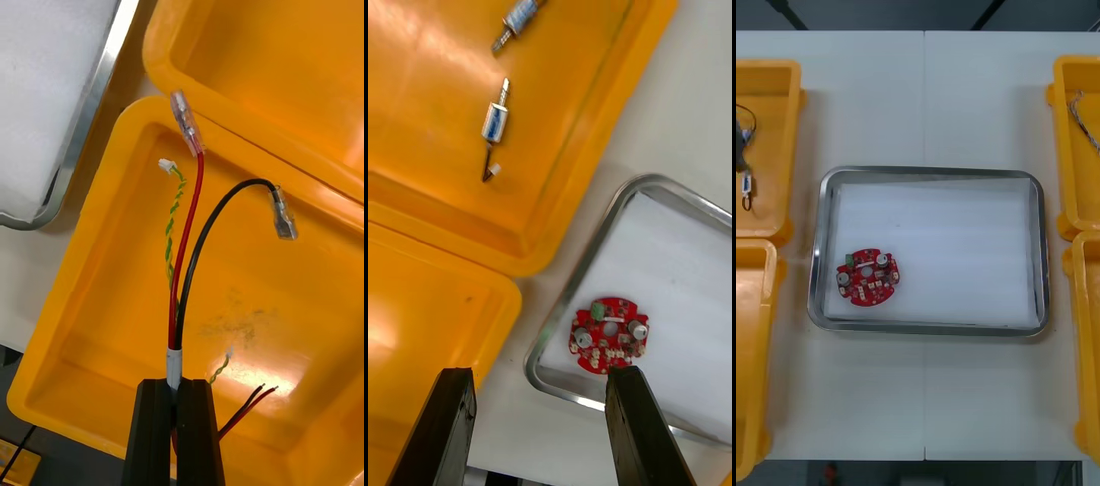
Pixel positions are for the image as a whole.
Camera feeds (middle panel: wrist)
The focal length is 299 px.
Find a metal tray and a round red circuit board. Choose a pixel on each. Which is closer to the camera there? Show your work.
Metal tray: pixel (582, 260), depth ≈ 28.9 cm
Round red circuit board: pixel (608, 345), depth ≈ 33.6 cm
Compare the depths: 28.9 < 33.6
Closer to the camera: metal tray
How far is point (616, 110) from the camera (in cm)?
22.1
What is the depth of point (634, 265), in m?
0.33
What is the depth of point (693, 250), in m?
0.33
